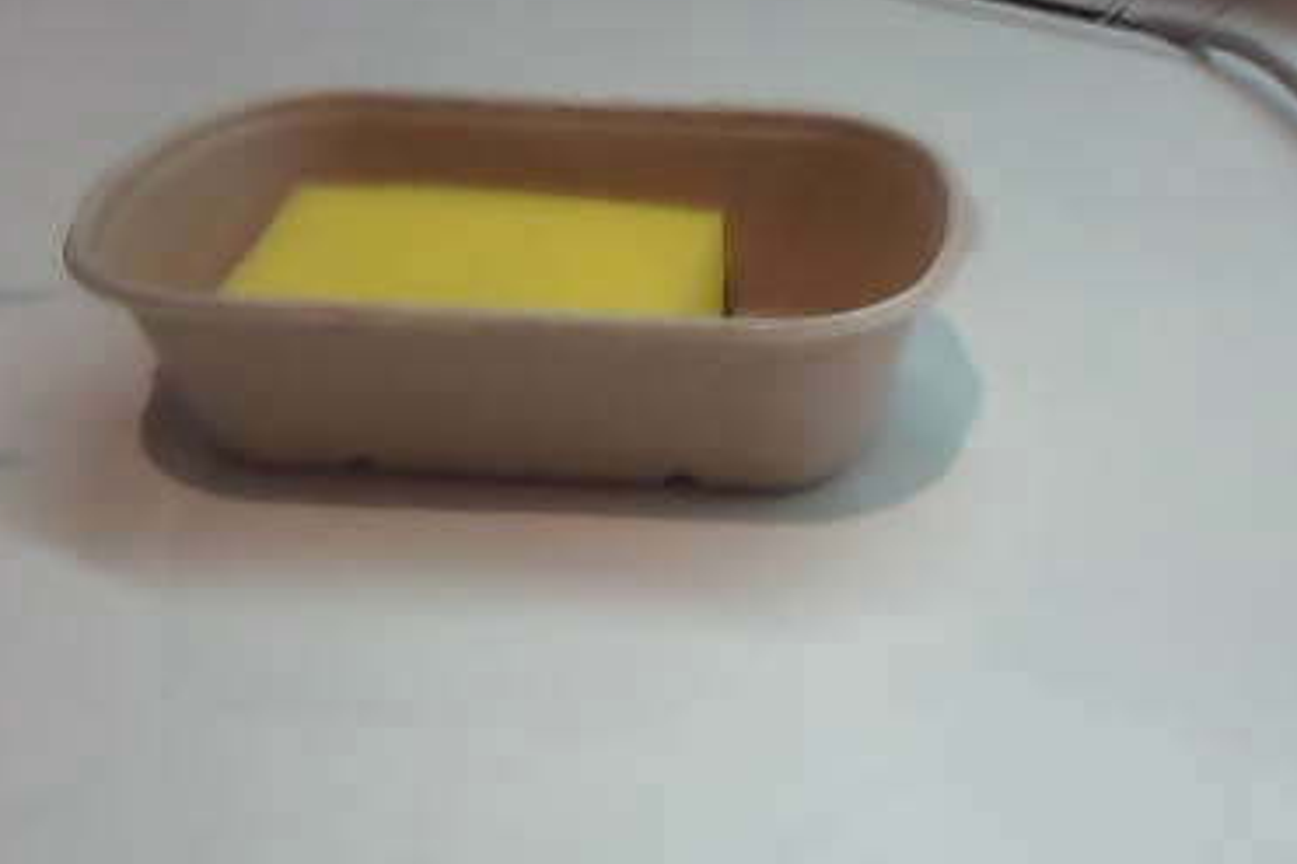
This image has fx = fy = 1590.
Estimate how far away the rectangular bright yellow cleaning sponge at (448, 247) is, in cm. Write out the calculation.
Physical size ≈ 10.7 cm
Endpoints: (263, 237), (720, 263)
Size in pixels = √((720 - 263)² + (263 - 237)²) = 458 px
Depth = focal length · physical size / size in pixels = 1590 · 10.7 / 458 = 37.1 cm
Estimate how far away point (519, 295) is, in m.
0.357
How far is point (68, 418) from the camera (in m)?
0.371
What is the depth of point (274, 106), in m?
0.391
